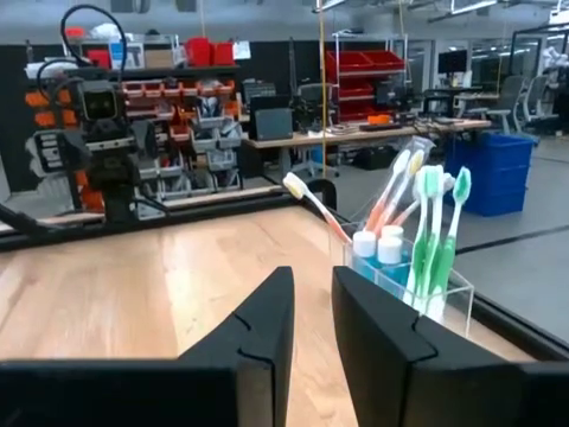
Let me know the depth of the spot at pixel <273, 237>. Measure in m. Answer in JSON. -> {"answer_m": 0.66}
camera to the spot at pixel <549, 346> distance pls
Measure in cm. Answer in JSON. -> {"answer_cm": 34}
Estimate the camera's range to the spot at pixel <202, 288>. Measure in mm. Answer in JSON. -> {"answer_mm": 504}
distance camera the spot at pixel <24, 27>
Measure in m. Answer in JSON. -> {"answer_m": 4.18}
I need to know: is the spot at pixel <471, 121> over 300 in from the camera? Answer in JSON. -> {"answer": false}
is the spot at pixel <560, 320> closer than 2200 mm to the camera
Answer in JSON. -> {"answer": true}
